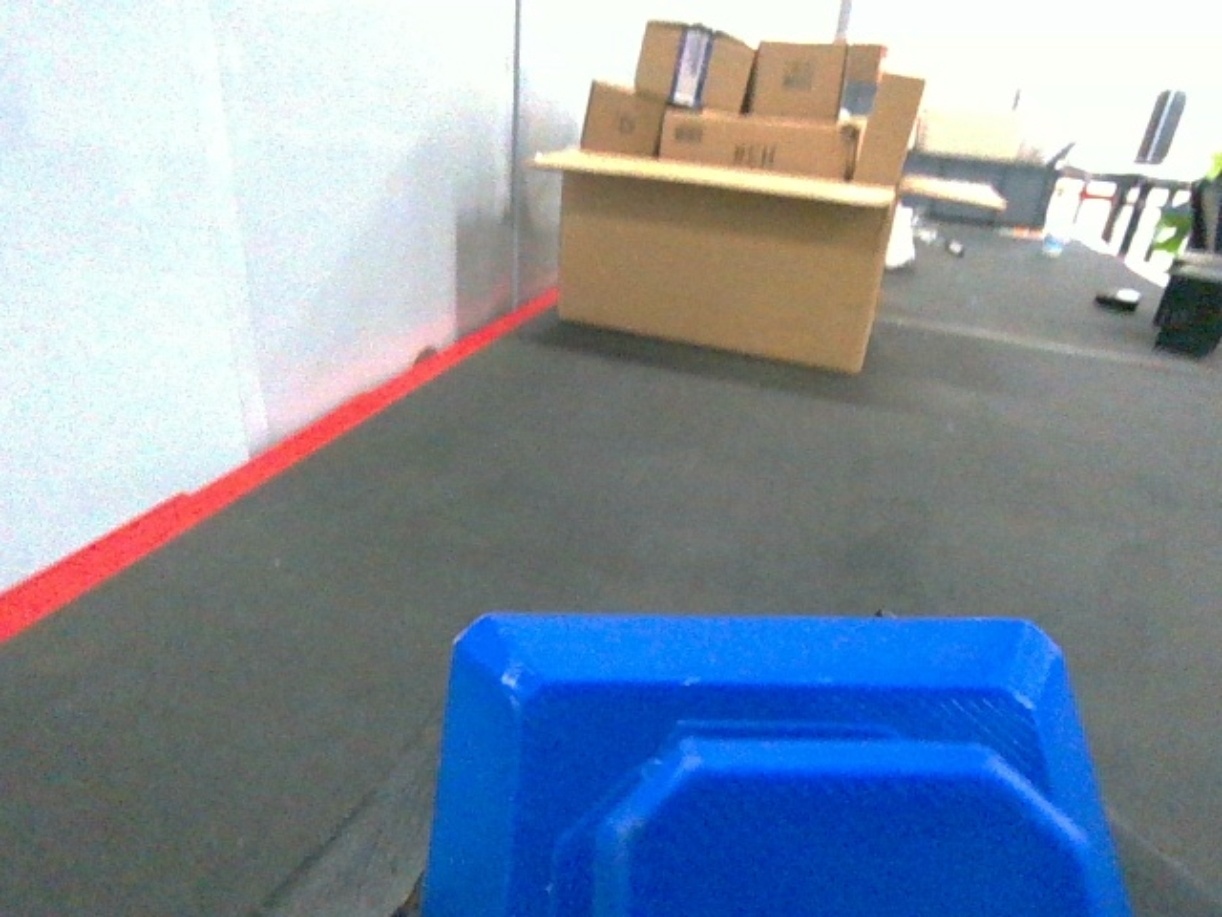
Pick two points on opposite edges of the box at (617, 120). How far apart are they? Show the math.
Real size ~ 11.3 cm
Edge pixels: (586, 114), (661, 129)
Size in the image = sqrt((661 - 586)**2 + (129 - 114)**2) = 76 px
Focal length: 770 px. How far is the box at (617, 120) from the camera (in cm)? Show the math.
Distance = focal length * real size / size in the image = 770 * 11.3 / 76 = 114.5 cm
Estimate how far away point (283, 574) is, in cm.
57.6
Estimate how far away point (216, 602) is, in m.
0.540
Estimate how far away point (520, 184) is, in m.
1.222
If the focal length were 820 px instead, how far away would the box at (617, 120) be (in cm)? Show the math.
Distance = focal length * real size / size in the image = 820 * 11.3 / 76 = 121.9 cm
